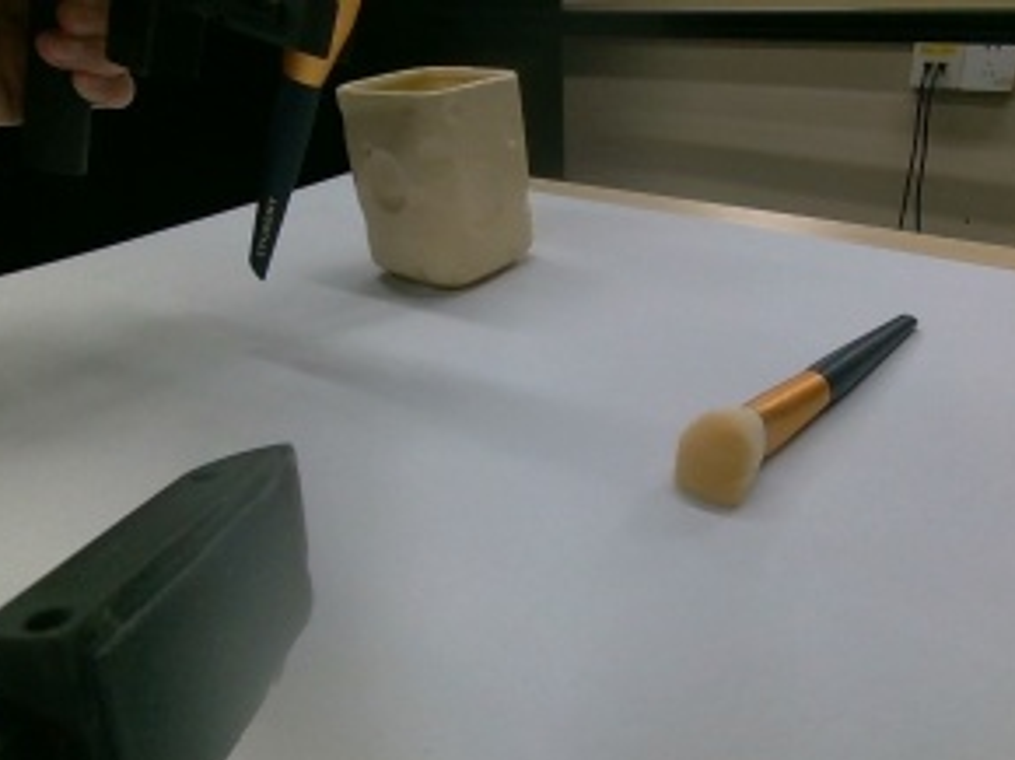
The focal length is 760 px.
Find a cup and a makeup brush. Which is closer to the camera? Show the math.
Cup: pixel (432, 117), depth ≈ 38.7 cm
Makeup brush: pixel (736, 436), depth ≈ 25.6 cm
Compare the depths: 25.6 < 38.7
Closer: makeup brush
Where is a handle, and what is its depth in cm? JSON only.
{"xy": [57, 113], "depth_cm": 31.6}
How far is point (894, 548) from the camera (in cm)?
23.9
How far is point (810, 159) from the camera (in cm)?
152.0
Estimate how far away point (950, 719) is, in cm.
18.6
